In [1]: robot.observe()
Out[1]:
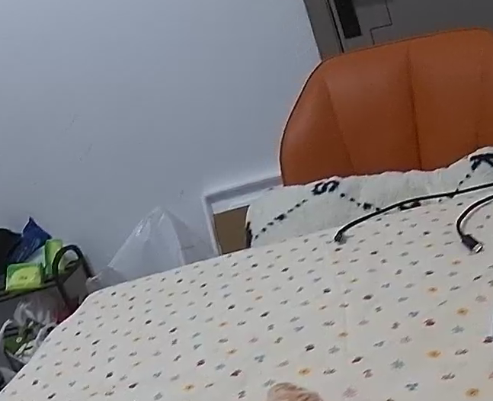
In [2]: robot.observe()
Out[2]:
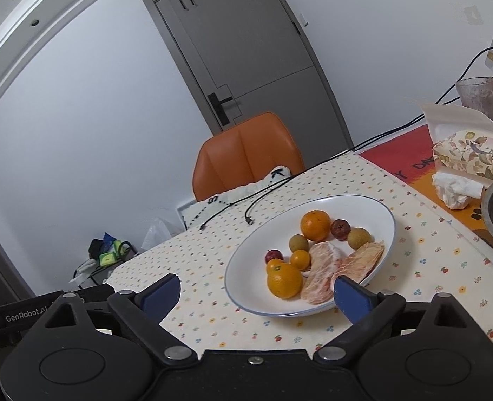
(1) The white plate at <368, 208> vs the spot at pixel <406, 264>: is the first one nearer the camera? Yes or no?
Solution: No
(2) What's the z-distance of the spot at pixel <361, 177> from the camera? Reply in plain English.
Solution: Estimated at 0.45 m.
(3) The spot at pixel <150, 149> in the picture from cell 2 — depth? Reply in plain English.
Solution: Its depth is about 1.78 m.
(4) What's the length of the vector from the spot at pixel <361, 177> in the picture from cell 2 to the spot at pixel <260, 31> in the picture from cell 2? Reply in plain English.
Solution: ~1.56 m
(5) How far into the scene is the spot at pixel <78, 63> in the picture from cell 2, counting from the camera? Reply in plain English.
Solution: About 1.52 m from the camera.
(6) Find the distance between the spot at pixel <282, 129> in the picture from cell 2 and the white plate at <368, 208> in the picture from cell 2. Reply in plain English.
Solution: It comes to 0.65 m.
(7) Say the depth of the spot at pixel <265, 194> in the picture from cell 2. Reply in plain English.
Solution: The spot at pixel <265, 194> in the picture from cell 2 sits about 0.61 m away.
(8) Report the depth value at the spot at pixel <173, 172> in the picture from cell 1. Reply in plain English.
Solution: It's about 1.92 m away.
